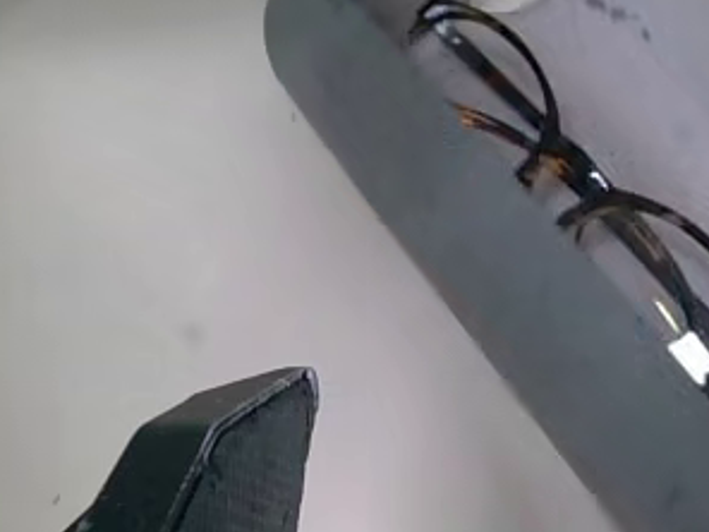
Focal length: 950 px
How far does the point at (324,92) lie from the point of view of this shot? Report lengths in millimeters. 221
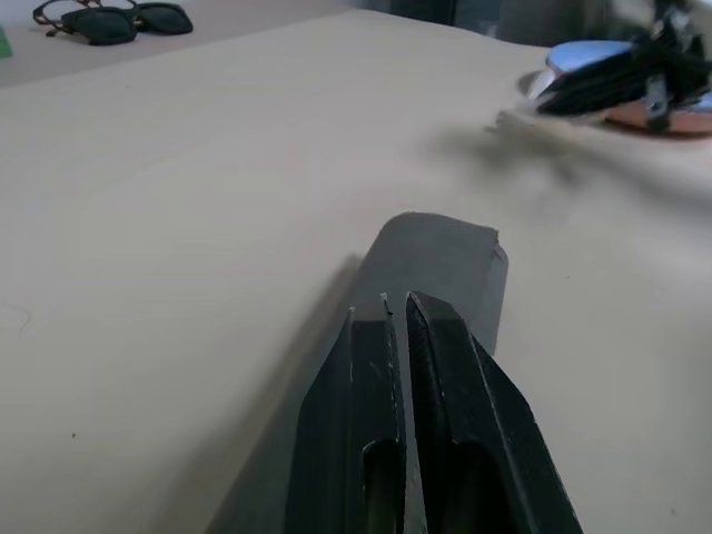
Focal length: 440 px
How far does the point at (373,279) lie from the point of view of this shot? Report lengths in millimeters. 176
